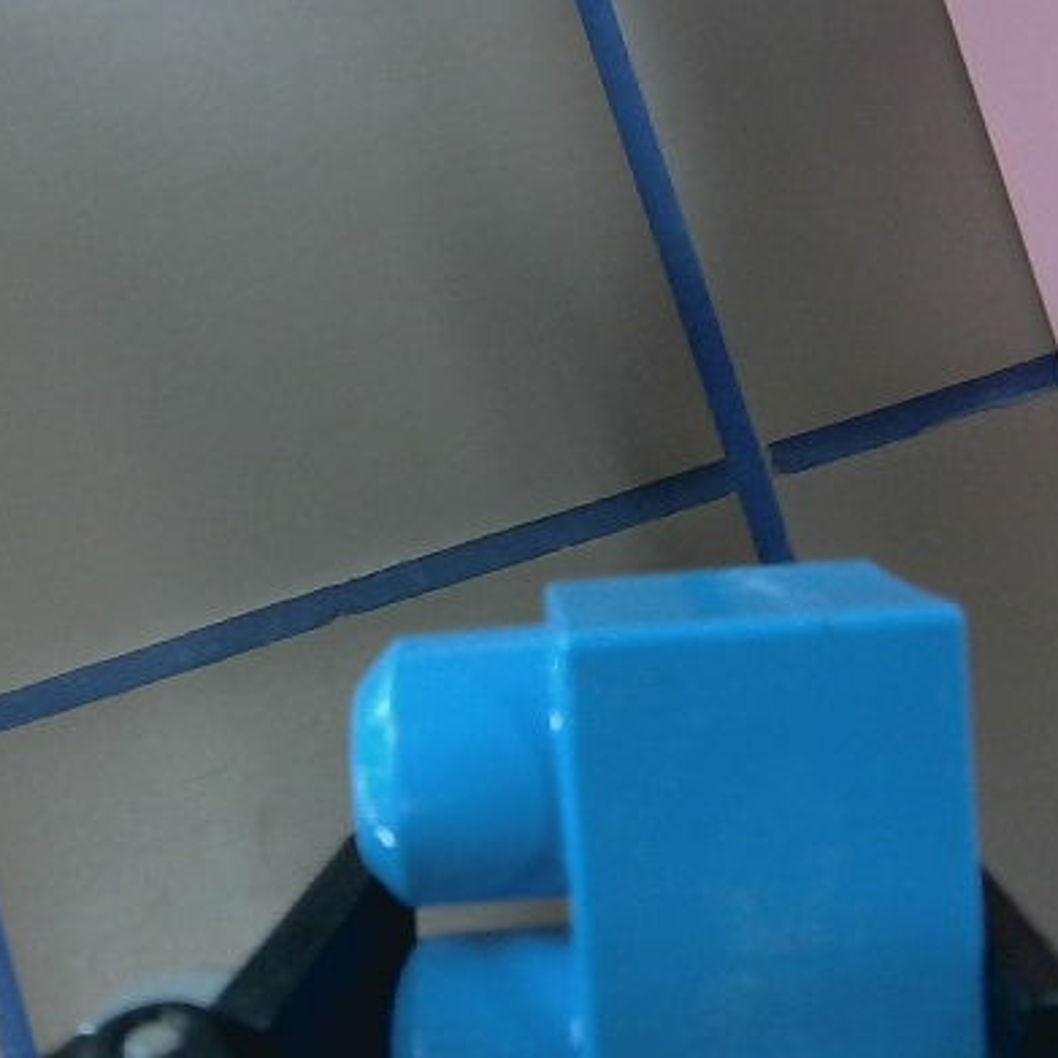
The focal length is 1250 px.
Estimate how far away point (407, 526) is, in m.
0.355
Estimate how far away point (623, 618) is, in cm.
11.7
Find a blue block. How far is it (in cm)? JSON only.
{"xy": [723, 759], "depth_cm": 11.2}
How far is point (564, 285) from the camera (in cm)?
36.0
